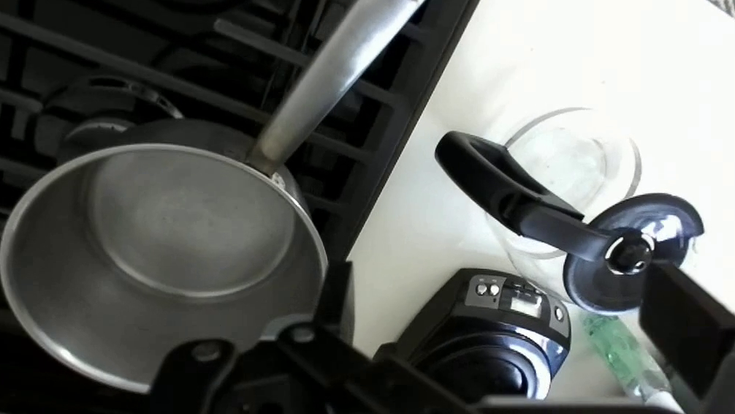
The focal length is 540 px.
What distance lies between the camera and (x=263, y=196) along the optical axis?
423mm

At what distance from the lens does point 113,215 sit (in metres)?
0.41

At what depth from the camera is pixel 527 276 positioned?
542mm

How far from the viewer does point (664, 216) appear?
358 millimetres

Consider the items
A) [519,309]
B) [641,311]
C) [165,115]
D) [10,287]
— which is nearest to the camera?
[641,311]

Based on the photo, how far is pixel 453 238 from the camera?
0.51m

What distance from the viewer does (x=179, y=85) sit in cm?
38.0

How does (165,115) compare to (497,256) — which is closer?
(165,115)

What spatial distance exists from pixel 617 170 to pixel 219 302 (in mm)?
376

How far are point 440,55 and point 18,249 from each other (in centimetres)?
30.1

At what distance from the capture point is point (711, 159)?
19.77 inches

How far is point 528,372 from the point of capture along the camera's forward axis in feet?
1.73

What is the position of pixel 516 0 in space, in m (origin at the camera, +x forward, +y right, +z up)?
(0.415, 0.116, 0.161)

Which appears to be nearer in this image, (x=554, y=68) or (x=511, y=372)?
(x=554, y=68)

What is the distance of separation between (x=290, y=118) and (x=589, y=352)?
47.5 centimetres

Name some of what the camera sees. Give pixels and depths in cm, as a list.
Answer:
- white counter (716, 127): 48.7 cm

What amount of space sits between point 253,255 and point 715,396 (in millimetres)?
393

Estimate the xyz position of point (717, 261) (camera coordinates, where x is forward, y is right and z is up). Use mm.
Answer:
(564, 383, -60)
